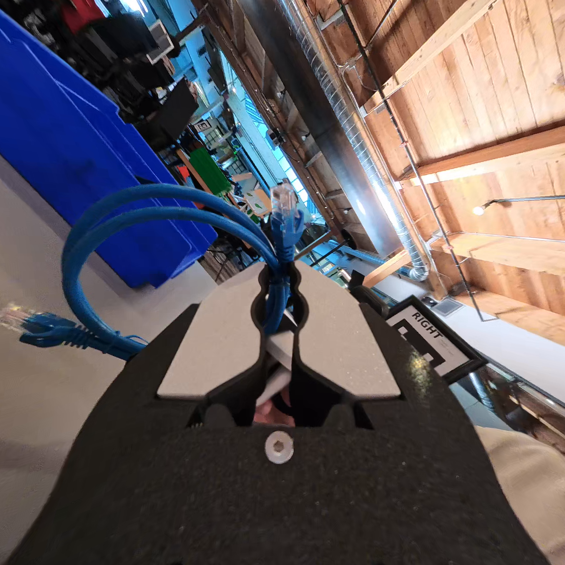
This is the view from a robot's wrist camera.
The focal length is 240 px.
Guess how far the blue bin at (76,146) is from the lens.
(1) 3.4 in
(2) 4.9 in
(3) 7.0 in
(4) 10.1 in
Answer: (4)
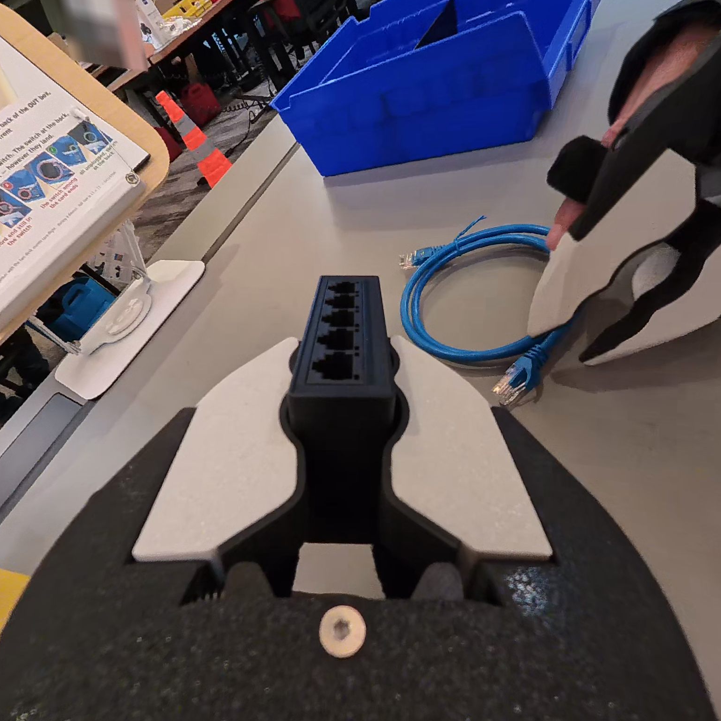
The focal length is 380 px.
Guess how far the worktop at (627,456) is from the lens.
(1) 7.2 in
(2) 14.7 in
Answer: (1)
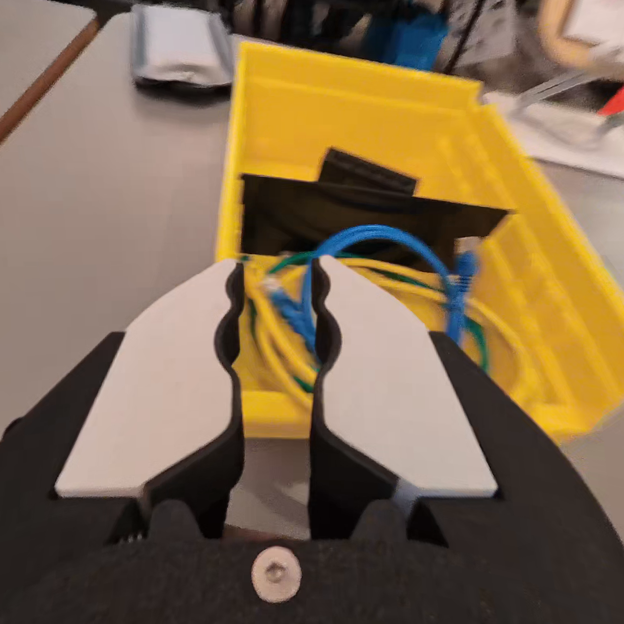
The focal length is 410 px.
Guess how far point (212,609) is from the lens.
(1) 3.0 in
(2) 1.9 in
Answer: (2)
